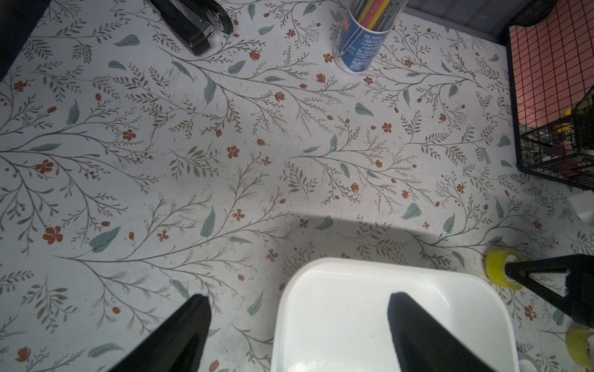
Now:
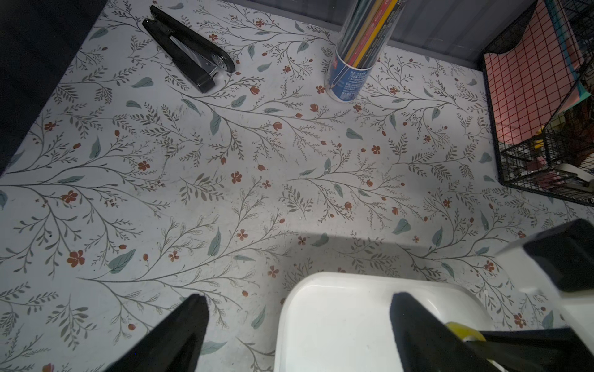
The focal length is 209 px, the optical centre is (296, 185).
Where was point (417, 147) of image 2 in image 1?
[431, 126]
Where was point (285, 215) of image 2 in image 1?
[286, 195]
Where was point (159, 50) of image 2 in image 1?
[147, 3]
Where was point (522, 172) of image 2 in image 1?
[544, 157]
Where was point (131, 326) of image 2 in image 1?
[115, 310]
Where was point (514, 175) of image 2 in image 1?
[534, 161]
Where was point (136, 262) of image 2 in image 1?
[120, 240]
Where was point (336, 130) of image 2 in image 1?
[344, 104]
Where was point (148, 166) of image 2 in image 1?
[133, 135]
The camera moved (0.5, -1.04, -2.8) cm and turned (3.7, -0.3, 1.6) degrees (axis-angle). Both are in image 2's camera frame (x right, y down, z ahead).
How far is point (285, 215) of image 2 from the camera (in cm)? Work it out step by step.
Match in image 1: (286, 195)
Lens distortion: small
Without the rotation = (286, 195) rotated by (-3.7, 0.3, -1.6) degrees = (288, 209)
Disparity in y = 209 - 215 = -6 px, too small to triangulate
Depth ~ 30.3 cm
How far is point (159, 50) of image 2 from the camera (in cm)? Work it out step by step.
Match in image 1: (147, 3)
Lens distortion: small, but non-square pixels can throw off triangulation
Depth ~ 35.4 cm
